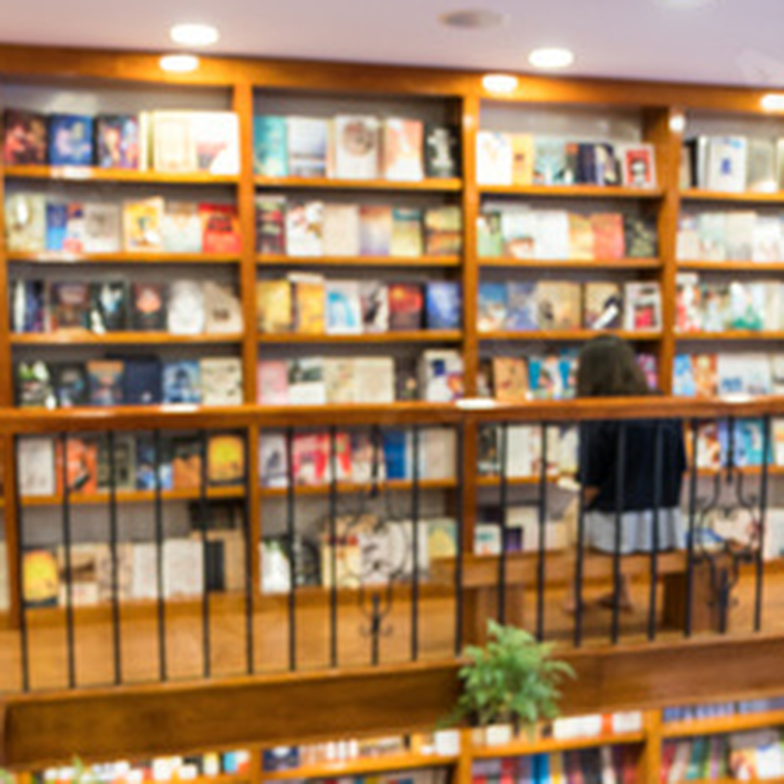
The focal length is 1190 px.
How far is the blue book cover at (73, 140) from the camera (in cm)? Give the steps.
Opposite edges: (70, 114), (70, 166)
Real size ≈ 20.8 cm
Apparent size = 166 − 114 = 52 px
Distance from the camera = focal length × real size / apparent size = 1190 × 20.8 / 52 = 476.0 cm
